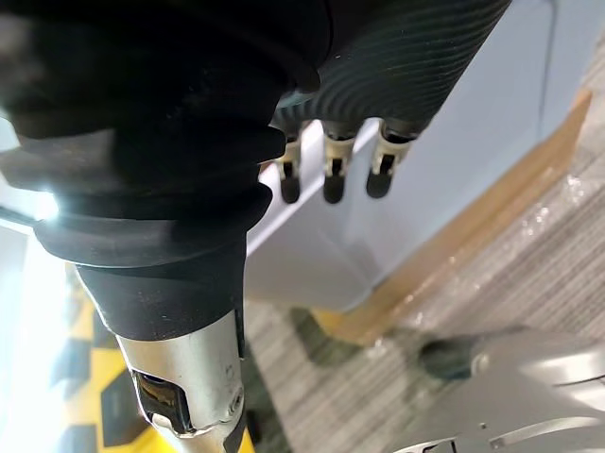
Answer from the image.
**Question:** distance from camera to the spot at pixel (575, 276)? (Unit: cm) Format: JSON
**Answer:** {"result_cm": 46.3}

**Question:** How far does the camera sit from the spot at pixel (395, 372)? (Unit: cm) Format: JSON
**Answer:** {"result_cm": 55.3}

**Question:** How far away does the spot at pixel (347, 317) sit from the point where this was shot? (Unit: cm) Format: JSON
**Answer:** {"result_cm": 48.3}

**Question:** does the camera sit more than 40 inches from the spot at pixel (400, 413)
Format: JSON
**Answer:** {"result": false}

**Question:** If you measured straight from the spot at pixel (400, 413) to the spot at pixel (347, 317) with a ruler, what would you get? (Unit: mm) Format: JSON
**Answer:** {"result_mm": 220}

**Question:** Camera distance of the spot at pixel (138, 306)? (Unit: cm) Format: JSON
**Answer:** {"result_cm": 6.3}

